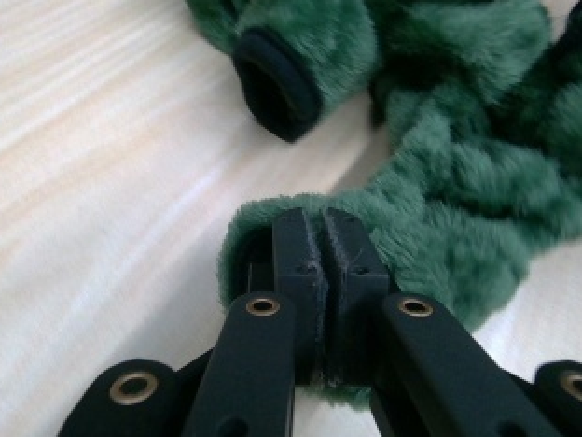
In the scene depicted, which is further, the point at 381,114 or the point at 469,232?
the point at 381,114

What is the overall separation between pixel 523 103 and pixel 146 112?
143 mm

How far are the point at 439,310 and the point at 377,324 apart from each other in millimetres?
11

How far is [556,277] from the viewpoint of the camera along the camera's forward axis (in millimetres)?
163

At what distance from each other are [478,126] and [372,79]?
0.051 meters

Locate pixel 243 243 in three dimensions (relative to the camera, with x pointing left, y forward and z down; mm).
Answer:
(12, 99, 6)

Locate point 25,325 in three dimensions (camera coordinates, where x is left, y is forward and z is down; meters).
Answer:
(0.079, 0.116, 0.032)

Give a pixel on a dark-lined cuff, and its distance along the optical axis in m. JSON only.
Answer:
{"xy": [278, 81], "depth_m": 0.141}

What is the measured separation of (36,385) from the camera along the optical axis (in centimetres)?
10.9

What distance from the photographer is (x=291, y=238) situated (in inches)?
3.46

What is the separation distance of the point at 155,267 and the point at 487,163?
0.377 ft

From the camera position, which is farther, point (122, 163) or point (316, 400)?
point (122, 163)

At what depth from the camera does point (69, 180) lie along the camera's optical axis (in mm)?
141

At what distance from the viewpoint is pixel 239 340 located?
0.205ft

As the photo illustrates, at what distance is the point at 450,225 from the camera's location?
115 mm

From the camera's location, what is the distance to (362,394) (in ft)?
0.296

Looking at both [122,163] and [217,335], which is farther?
[122,163]

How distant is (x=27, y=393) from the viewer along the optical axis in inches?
4.25
